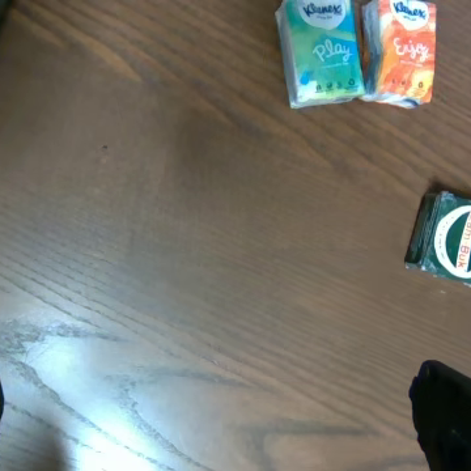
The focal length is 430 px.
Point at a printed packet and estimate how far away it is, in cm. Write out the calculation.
Position in the image: (399, 20)
Edges: (366, 54), (435, 54)
Apparent size = 435 − 366 = 69 px
Real size ≈ 5.1 cm
Distance from the camera = focal length × real size ÷ apparent size = 430 × 5.1 ÷ 69 = 31.8 cm
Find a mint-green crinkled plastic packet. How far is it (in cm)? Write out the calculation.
Position in the image: (321, 56)
Edges: (283, 55), (356, 44)
Apparent size = √((356 − 283)² + (55 − 44)²) = 74 px
Real size ≈ 5.2 cm
Distance from the camera = focal length × real size ÷ apparent size = 430 × 5.2 ÷ 74 = 30.2 cm
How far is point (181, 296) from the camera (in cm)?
32.5
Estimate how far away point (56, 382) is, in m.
0.316
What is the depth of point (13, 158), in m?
0.308
